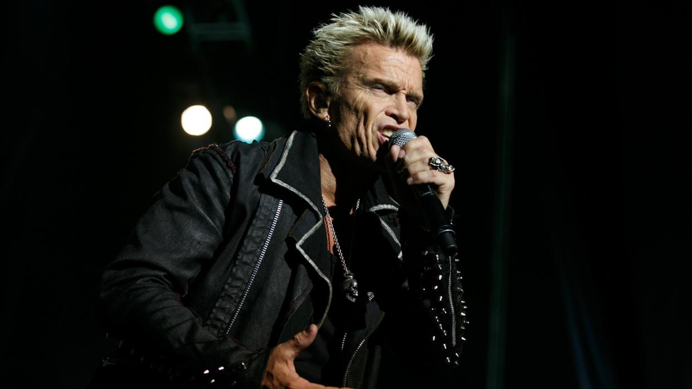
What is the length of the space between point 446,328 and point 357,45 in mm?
920

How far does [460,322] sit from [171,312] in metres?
0.82

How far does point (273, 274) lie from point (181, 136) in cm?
231

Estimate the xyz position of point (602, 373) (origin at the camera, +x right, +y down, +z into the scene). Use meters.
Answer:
(0.99, 0.69, 2.09)

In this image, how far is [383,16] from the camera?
177cm

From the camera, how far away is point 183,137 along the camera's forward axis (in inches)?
137

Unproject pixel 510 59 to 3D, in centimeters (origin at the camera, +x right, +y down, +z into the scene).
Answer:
(84, -69, 278)

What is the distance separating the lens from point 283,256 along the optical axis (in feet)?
4.73

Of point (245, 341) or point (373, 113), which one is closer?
point (245, 341)

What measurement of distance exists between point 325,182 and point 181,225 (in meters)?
0.56

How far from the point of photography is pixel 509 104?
8.95 ft

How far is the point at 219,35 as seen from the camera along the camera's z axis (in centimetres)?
367

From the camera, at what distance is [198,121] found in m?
3.57

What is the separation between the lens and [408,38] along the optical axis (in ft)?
5.69

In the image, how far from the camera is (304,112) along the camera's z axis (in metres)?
1.92

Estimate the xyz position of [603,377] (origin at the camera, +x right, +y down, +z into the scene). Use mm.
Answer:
(988, 701, 2078)

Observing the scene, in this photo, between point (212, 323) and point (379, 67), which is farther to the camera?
point (379, 67)

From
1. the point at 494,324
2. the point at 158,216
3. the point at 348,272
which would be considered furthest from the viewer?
the point at 494,324

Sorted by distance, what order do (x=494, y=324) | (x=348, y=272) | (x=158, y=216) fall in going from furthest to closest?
(x=494, y=324) → (x=348, y=272) → (x=158, y=216)

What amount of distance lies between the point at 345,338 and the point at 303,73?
93 centimetres

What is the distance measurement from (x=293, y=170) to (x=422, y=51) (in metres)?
0.62

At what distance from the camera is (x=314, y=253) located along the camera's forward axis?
1479mm

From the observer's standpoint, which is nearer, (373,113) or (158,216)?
(158,216)
